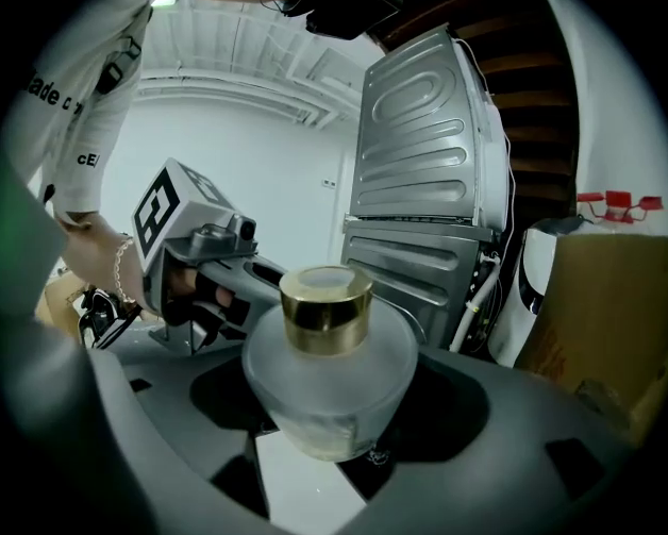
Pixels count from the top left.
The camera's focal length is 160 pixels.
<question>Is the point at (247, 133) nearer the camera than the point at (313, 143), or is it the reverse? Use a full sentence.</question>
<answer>In this photo, of the point at (247, 133) and the point at (313, 143), the one closer to the camera is the point at (247, 133).</answer>
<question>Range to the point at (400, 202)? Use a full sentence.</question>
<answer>From the viewpoint of this photo, the point at (400, 202) is 616mm away.</answer>
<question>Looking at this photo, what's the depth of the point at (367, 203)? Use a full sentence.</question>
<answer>The distance from the camera to the point at (367, 203) is 769mm.</answer>
